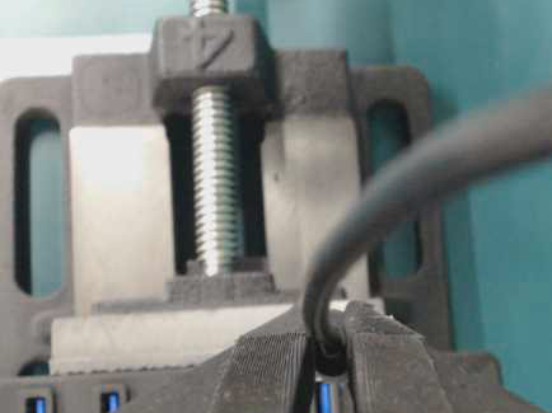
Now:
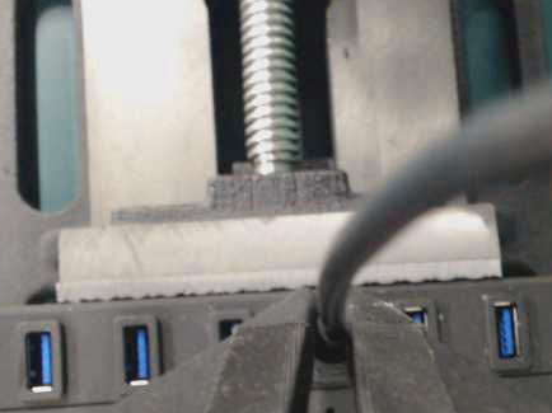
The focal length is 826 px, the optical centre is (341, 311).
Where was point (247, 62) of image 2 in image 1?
[198, 189]
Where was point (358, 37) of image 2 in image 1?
[285, 163]
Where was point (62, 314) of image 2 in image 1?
[54, 383]
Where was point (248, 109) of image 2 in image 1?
[199, 225]
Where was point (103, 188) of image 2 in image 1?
[85, 283]
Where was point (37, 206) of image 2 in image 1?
[30, 292]
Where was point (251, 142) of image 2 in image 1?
[200, 250]
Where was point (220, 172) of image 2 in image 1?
[176, 273]
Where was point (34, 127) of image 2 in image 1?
[28, 229]
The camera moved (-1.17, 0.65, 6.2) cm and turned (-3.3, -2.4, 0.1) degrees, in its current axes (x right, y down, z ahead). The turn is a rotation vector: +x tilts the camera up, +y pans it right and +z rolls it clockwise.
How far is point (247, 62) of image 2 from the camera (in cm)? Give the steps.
In image 1: (198, 189)
Lens distortion: small
With the camera's turn undone = (198, 189) rotated by (3.3, 2.4, -0.1) degrees = (232, 141)
Disparity in y = 141 - 62 = 79 px
Pixels from centre = 141 - 311 = -170 px
Depth = (focal length * move down - pixels from centre * move ahead) / disparity = (826 * 0.65 - (-170) * 6.2) / 79 = (536.9 - (-1054)) / 79 = 1590.9 / 79 = 20.1 cm
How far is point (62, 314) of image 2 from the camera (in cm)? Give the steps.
In image 1: (54, 383)
Lens distortion: small
With the camera's turn undone = (54, 383) rotated by (3.3, 2.4, -0.1) degrees = (93, 335)
Disparity in x = 93 - 62 = 31 px
Pixels from centre = 93 - 341 = -248 px
Depth = (focal length * move right - pixels from centre * move ahead) / disparity = (826 * (-1.17) - (-248) * 6.2) / 31 = (-966.42 - (-1537.6)) / 31 = 571.18 / 31 = 18.4 cm
